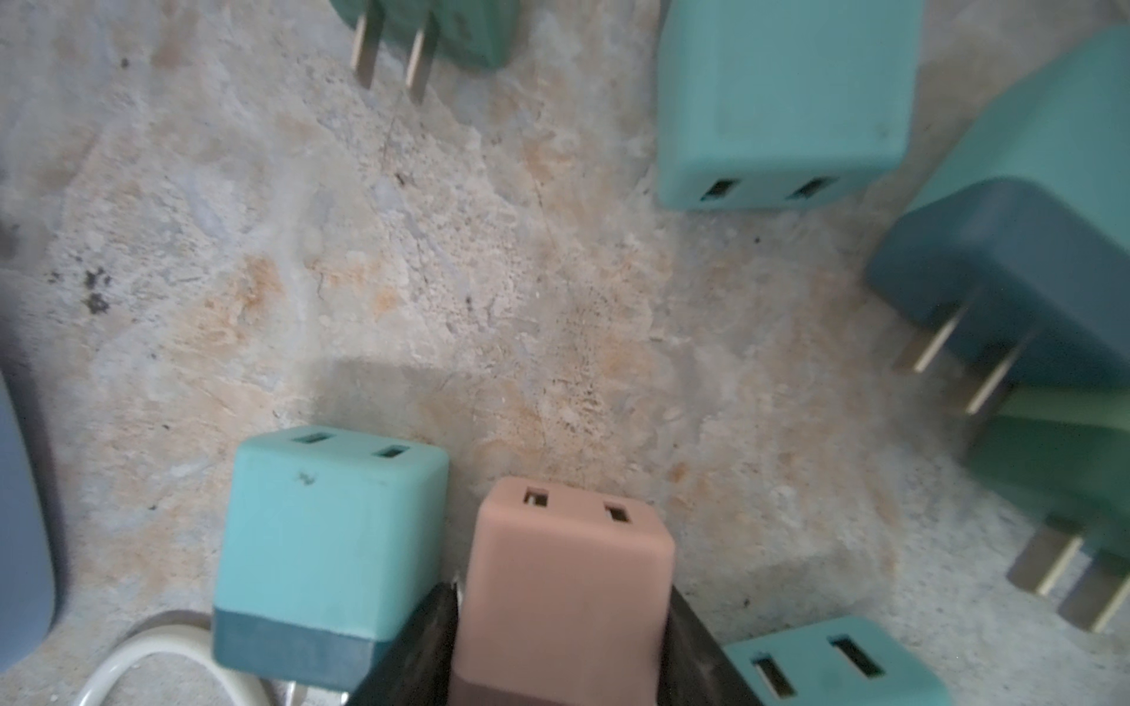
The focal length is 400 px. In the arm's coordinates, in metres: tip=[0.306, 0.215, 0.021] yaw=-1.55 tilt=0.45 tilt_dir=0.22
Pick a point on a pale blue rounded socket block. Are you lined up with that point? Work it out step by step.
Pale blue rounded socket block: at (786, 82)
Spot straight below the gripper: (543, 587)
Offset right in the image ≈ 0.045 m
Offset up in the image ≈ 0.099 m
Image right, in the arm's axes = (cos(yaw), sin(yaw)) = (cos(-1.55), sin(-1.55)) = (0.021, -1.000)
Image up, in the arm's axes = (-sin(yaw), cos(yaw)) = (1.000, 0.021)
Move = offset right × image right + offset up × image up = 0.045 × (0.021, -1.000) + 0.099 × (1.000, 0.021) = (0.100, -0.043) m
Target = tip + move = (0.306, 0.215) + (0.100, -0.043) = (0.406, 0.172) m
Length of the move = √(0.100² + (-0.043)²) = 0.109 m
Lined up (within 0.02 m)? 0.109 ≥ 0.02, so no
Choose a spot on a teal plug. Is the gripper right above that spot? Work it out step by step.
Teal plug: at (461, 27)
Spot straight below the gripper: (543, 587)
Offset right in the image ≈ -0.016 m
Offset up in the image ≈ 0.119 m
Image right, in the arm's axes = (cos(yaw), sin(yaw)) = (cos(-1.55), sin(-1.55)) = (0.021, -1.000)
Image up, in the arm's axes = (-sin(yaw), cos(yaw)) = (1.000, 0.021)
Move = offset right × image right + offset up × image up = -0.016 × (0.021, -1.000) + 0.119 × (1.000, 0.021) = (0.119, 0.018) m
Target = tip + move = (0.306, 0.215) + (0.119, 0.018) = (0.425, 0.233) m
Length of the move = √(0.119² + 0.018²) = 0.120 m
Lined up (within 0.02 m)? 0.120 ≥ 0.02, so no
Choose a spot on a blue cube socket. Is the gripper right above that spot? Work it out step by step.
Blue cube socket: at (335, 506)
Spot straight below the gripper: (543, 587)
Offset right in the image ≈ -0.038 m
Offset up in the image ≈ 0.027 m
Image right, in the arm's axes = (cos(yaw), sin(yaw)) = (cos(-1.55), sin(-1.55)) = (0.021, -1.000)
Image up, in the arm's axes = (-sin(yaw), cos(yaw)) = (1.000, 0.021)
Move = offset right × image right + offset up × image up = -0.038 × (0.021, -1.000) + 0.027 × (1.000, 0.021) = (0.026, 0.039) m
Target = tip + move = (0.306, 0.215) + (0.026, 0.039) = (0.332, 0.254) m
Length of the move = √(0.026² + 0.039²) = 0.047 m
Lined up (within 0.02 m)? 0.047 ≥ 0.02, so no
